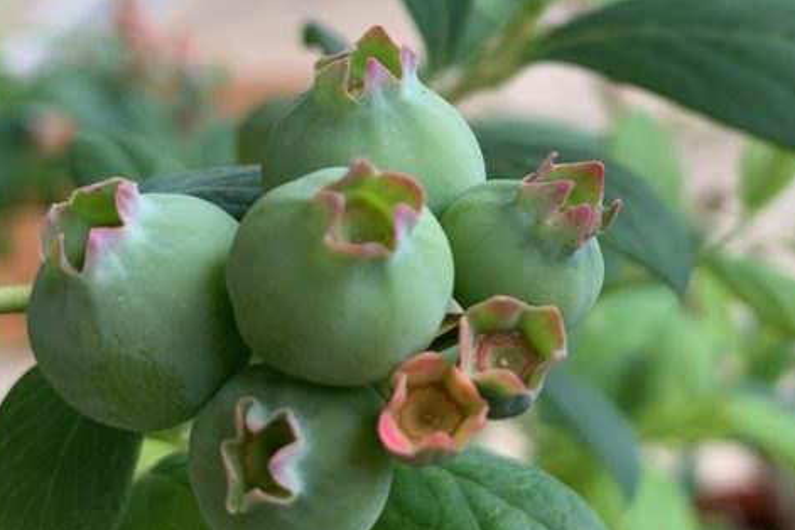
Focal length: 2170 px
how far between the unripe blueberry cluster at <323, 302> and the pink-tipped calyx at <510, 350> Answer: 10 millimetres
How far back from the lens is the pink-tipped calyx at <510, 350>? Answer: 112 millimetres
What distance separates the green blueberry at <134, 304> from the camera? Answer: 113 millimetres
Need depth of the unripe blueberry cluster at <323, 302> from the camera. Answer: 109 millimetres
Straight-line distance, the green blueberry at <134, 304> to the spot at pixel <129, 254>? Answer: 3 millimetres
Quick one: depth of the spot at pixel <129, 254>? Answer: 113 millimetres
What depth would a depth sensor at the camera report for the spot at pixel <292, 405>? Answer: 112 millimetres
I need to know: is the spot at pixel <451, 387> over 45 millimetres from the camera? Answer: yep
